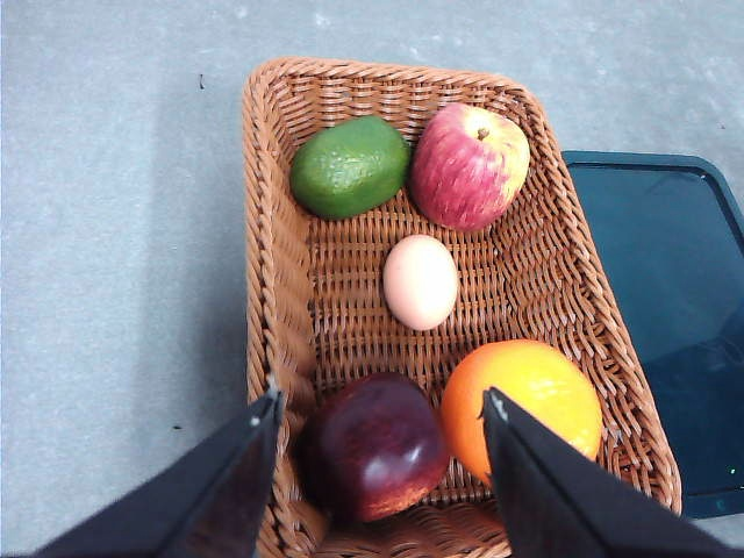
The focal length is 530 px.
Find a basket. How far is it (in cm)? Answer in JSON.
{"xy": [323, 330], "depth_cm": 30.7}
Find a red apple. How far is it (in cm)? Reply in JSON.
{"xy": [471, 157], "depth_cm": 30.3}
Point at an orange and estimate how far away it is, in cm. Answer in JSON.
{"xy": [530, 371], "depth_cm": 25.5}
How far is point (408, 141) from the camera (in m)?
0.37
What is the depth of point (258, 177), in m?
0.28
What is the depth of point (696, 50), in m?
0.56
